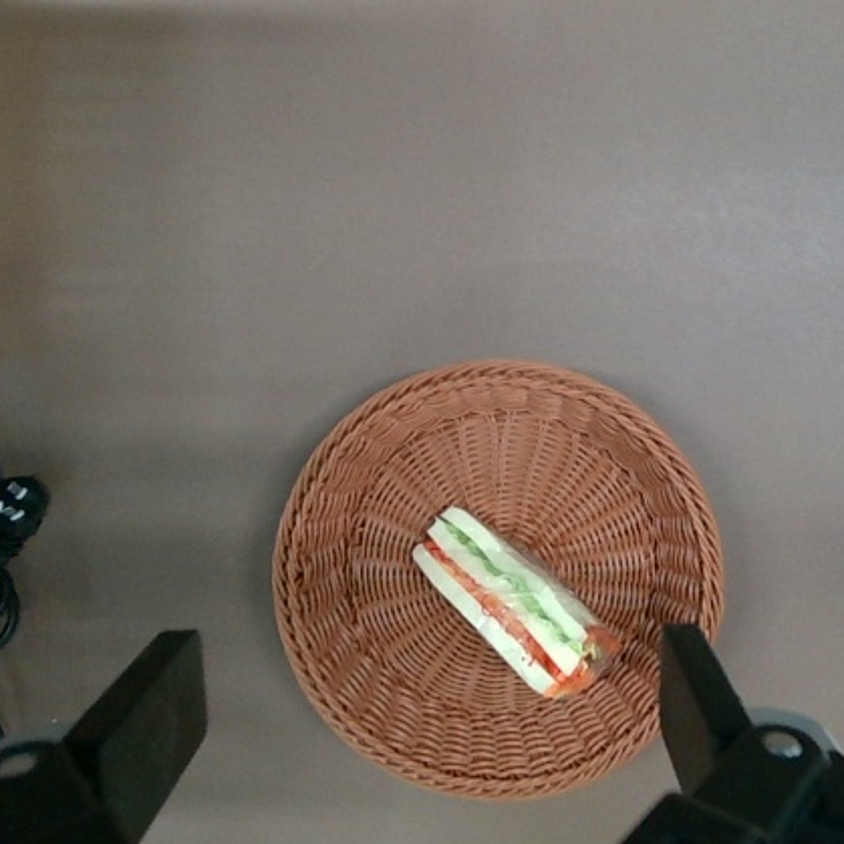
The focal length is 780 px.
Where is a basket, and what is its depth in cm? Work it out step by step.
Position in the image: (365, 488)
Edges: (382, 764), (608, 387)
Size in pixels = √((608 − 382)² + (764 − 387)²) = 440 px
Actual size ≈ 28.9 cm
Depth = focal length × actual size / size in pixels = 780 × 28.9 / 440 = 51.2 cm
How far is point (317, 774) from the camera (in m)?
0.572
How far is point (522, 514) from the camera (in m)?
0.543
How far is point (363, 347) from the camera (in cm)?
54.8
